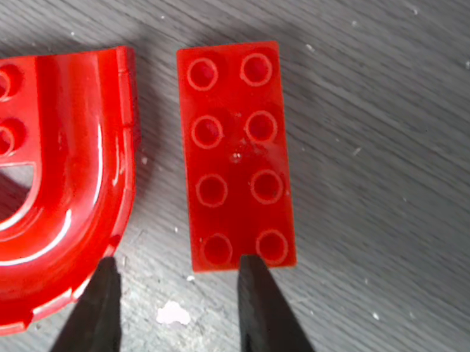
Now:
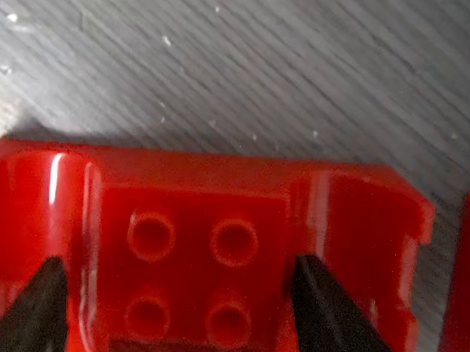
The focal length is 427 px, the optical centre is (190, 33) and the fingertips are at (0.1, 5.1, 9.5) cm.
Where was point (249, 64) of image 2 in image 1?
out of view
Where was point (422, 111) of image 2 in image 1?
[137, 4]
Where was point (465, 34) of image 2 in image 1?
out of view
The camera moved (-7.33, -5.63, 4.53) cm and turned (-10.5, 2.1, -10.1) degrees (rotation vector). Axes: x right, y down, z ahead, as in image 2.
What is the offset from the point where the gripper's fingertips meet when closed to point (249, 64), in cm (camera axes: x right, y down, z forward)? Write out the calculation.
In image 1: out of view, so can't triangulate
Estimated depth: about 9.8 cm
Right of the camera = (x - centre x) * depth / focal length = (249 - 190) * 9.8 / 427 = 1.4 cm
Down from the camera = (y - centre y) * depth / focal length = (64 - 33) * 9.8 / 427 = 0.7 cm
Offset = (right, down, depth) - fingertips = (1.4, 0.7, 9.8) - (0.1, 5.1, 9.5) = (1.3, -4.4, 0.3) cm
Would closing now pinch that exact spot? no
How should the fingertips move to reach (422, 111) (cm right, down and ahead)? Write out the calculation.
In image 1: (137, 4)
Lens distortion: small
Corrected for the turn = (137, 4) rotated by (10.5, -2.1, 10.1) degrees = (132, -87)
Parallax in x = 132 - 422 = -290 px
Pixels from centre = 132 - 190 = -58 px
Depth = (focal length * move right - pixels from centre * move ahead) / parallax = (427 * (-7.33) - (-58) * 4.53) / (-290) = (-3129.91 - (-262.74)) / (-290) = -2867.17 / (-290) = 9.9 cm
Right of the camera = (x - centre x) * depth / focal length = (422 - 190) * 9.9 / 427 = 5.4 cm
Down from the camera = (y - centre y) * depth / focal length = (111 - 33) * 9.9 / 427 = 1.8 cm
Offset = (right, down, depth) - fingertips = (5.4, 1.8, 9.9) - (0.1, 5.1, 9.5) = (5.3, -3.3, 0.4) cm
Would closing now pinch that exact spot? no
